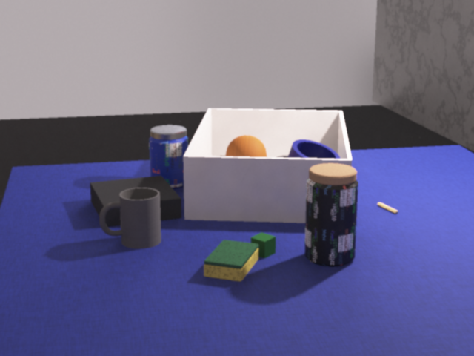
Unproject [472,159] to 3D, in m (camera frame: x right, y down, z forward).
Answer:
(0.543, -0.042, 1.865)

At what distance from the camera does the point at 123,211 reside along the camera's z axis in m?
1.34

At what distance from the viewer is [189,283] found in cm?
122.1

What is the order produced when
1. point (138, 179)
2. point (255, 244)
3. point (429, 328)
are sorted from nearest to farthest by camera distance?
point (429, 328) < point (255, 244) < point (138, 179)

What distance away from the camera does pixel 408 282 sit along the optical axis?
1.22 meters

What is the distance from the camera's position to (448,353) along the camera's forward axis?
1022mm

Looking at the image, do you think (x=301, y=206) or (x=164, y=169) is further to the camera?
(x=164, y=169)

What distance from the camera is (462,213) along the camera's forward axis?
59.81 inches

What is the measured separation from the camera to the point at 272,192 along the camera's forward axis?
4.781ft

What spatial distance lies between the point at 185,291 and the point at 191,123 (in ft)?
15.35

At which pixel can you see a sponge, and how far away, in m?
(231, 260), 1.236 m

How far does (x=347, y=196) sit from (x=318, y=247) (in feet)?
0.31

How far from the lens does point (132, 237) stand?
53.04 inches

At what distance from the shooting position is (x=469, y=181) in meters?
1.71

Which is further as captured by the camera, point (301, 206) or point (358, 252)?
point (301, 206)

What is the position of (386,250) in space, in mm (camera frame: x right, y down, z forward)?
(248, 120, 1346)

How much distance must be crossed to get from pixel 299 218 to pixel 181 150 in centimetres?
31.0

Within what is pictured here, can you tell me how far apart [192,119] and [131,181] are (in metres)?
4.39
